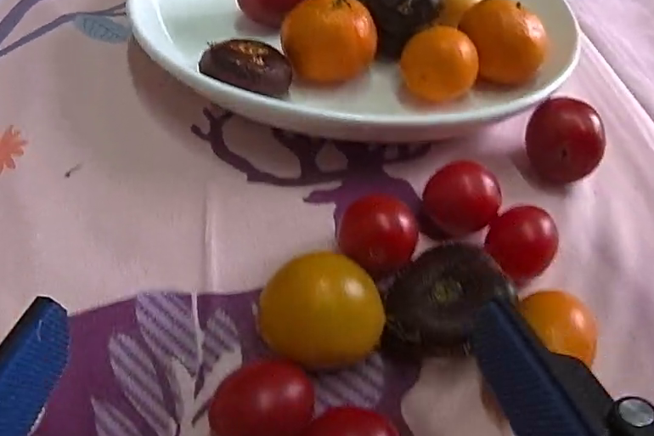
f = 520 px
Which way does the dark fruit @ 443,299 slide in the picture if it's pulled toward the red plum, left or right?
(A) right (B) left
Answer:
(A) right
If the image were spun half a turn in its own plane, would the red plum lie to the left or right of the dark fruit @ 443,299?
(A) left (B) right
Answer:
(A) left
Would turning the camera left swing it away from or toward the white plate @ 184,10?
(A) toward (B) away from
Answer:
(A) toward
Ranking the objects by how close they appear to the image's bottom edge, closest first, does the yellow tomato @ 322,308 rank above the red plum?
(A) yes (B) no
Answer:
(A) yes
